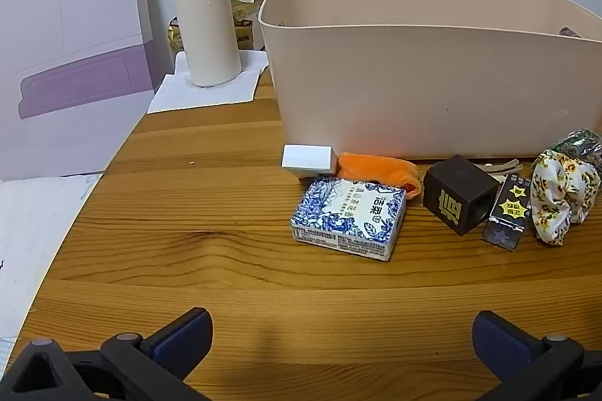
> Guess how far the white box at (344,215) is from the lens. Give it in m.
0.246 metres
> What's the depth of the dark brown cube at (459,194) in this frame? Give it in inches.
9.6 inches
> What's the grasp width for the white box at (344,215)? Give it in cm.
6.6 centimetres
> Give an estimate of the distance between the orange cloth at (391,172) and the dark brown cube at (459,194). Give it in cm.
4.9 centimetres
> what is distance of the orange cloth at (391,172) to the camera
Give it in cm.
26.5 centimetres
